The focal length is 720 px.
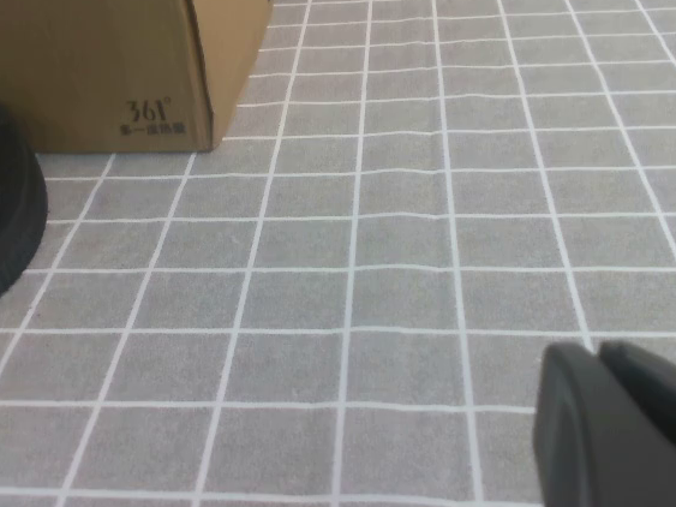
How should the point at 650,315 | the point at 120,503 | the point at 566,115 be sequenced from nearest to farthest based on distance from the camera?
1. the point at 120,503
2. the point at 650,315
3. the point at 566,115

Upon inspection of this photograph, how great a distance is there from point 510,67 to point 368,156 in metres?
0.132

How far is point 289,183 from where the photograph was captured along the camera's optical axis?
0.387 m

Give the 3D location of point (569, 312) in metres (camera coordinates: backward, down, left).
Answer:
(-0.304, 0.025, -0.096)

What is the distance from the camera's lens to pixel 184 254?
34.7 cm

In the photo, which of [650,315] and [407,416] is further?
[650,315]

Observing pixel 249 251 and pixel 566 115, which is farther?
pixel 566 115

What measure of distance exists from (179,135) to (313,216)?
0.329 feet

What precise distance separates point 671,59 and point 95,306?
1.237 ft

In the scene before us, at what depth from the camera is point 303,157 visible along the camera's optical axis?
40.5 centimetres

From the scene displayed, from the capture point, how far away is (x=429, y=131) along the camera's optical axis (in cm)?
41.8

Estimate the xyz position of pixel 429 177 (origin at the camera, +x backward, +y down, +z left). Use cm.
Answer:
(-38.4, -4.0, -4.8)

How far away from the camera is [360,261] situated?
336 millimetres

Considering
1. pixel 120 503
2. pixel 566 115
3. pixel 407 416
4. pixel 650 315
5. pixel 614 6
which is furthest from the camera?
pixel 614 6

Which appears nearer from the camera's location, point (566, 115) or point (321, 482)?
point (321, 482)

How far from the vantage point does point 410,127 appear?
423 mm

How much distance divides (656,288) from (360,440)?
0.146 m

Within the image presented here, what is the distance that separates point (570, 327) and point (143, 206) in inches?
8.67

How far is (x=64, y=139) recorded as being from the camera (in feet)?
1.346

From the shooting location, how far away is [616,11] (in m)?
0.523

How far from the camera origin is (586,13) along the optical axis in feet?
1.715

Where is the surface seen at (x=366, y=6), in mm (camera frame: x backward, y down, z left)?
(-560, -189, -22)

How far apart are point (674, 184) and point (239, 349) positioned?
230 mm
